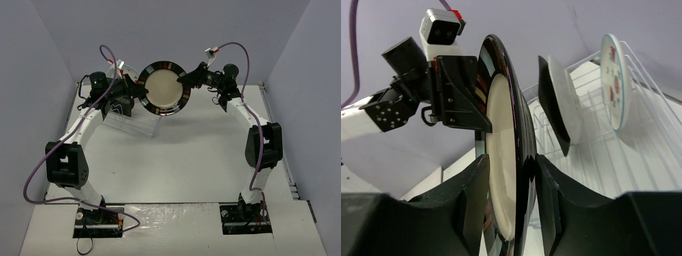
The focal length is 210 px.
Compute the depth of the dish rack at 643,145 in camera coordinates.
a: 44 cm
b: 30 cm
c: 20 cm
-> a
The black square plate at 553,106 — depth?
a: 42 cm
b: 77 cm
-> a
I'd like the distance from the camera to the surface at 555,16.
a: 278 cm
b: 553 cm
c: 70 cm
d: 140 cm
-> c
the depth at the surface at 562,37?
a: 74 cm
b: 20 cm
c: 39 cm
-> a
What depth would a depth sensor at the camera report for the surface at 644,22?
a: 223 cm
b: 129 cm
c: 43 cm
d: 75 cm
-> c
